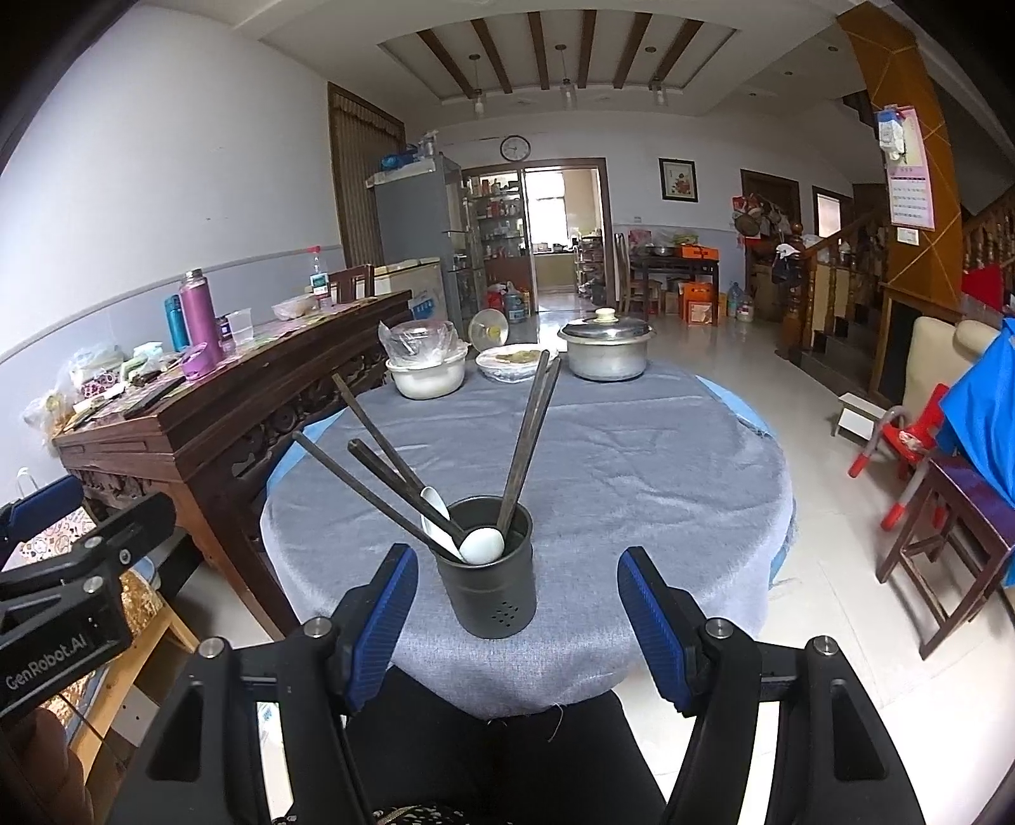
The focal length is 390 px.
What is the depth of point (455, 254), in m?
2.978
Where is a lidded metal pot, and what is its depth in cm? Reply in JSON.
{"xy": [608, 353], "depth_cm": 75.4}
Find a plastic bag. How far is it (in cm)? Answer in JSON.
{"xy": [419, 344], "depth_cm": 75.7}
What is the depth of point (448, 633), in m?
0.311
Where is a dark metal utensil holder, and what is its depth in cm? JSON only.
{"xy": [487, 575], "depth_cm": 26.1}
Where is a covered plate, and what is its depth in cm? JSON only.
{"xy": [514, 363], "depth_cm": 88.8}
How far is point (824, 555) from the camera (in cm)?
94.2
